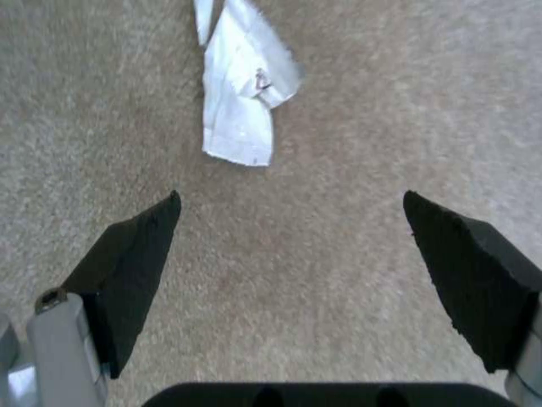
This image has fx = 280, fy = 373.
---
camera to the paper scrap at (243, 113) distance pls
Roughly 177 millimetres.
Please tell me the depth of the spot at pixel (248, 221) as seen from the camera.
The depth is 198 millimetres.
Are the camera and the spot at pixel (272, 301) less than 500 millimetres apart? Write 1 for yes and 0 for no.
1
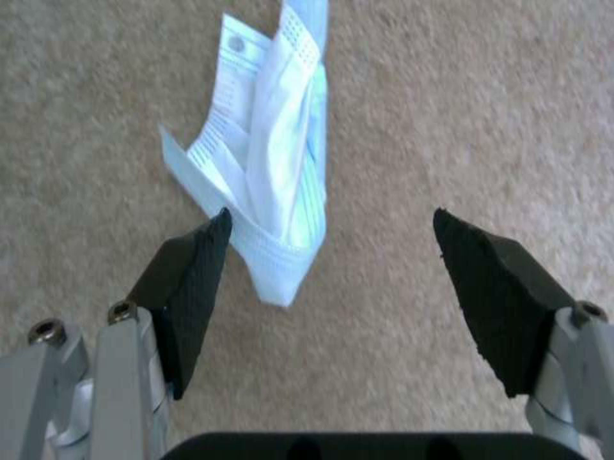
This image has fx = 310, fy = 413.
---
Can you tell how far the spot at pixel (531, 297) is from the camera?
Approximately 85 millimetres.
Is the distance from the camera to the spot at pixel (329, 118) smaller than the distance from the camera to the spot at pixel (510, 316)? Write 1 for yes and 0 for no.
0
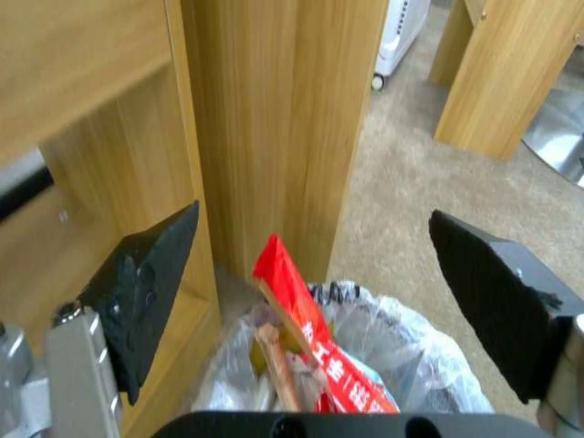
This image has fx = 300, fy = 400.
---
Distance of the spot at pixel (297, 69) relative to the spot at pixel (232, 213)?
270 millimetres or so.
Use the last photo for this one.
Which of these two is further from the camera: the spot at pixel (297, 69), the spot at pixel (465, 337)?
The spot at pixel (465, 337) sits farther back.
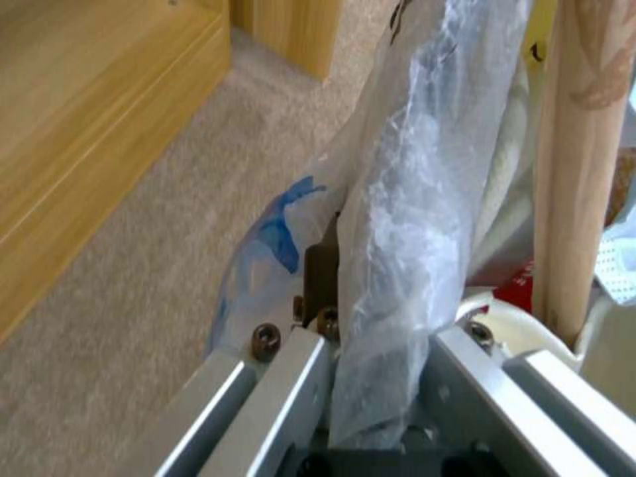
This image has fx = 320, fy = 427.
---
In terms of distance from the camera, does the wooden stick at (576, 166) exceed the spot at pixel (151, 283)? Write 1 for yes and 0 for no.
0
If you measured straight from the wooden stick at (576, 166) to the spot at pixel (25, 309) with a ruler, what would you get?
Just about 502 millimetres.
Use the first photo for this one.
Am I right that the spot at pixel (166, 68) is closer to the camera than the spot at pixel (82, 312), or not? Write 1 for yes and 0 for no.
0
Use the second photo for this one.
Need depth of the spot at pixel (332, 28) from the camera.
About 199 millimetres from the camera.
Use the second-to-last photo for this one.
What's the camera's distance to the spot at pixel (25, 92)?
Approximately 174 millimetres.
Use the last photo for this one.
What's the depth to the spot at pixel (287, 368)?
About 84 millimetres.
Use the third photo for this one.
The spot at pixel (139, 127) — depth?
Roughly 399 millimetres.
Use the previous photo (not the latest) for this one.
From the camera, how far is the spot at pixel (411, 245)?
It's about 715 millimetres away.
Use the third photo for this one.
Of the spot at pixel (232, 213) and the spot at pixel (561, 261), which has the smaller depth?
It's the spot at pixel (232, 213).
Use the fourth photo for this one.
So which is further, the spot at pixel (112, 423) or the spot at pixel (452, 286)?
The spot at pixel (112, 423), I'd say.
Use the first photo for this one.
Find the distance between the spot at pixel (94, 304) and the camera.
Estimated at 68 millimetres.
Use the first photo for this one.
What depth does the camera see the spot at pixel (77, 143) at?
I'd estimate 171 millimetres.
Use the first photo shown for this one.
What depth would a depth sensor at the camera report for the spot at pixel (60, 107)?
That's 167 millimetres.
